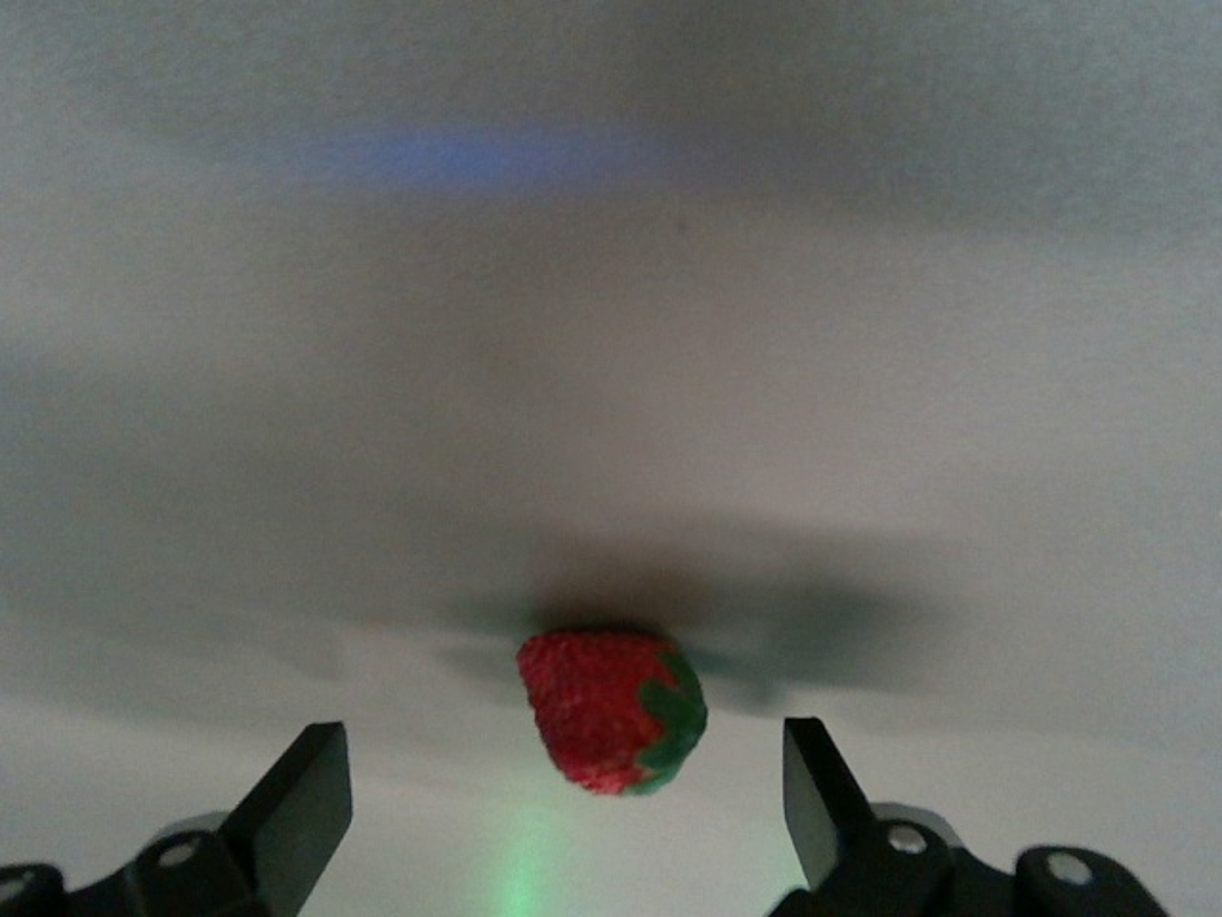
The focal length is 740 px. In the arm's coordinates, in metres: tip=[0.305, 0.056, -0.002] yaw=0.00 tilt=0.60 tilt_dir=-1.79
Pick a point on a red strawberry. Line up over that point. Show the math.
Red strawberry: pixel (617, 702)
Spot straight below the gripper: (571, 710)
Error right in the image ≈ 0.013 m
Error up in the image ≈ 0.031 m
Image right, in the arm's axes = (cos(yaw), sin(yaw)) = (cos(0.00), sin(0.00)) = (1.000, 0.000)
Image up, in the arm's axes = (-sin(yaw), cos(yaw)) = (0.000, 1.000)
Move = error right · image right + error up · image up = 0.013 · (1.000, 0.000) + 0.031 · (0.000, 1.000) = (0.013, 0.031) m
New position = tip + move = (0.305, 0.056) + (0.013, 0.031) = (0.318, 0.087) m
Length of the move = √(0.013² + 0.031²) = 0.034 m
Already lined up (within 0.02 m)? 0.034 ≥ 0.02, so no
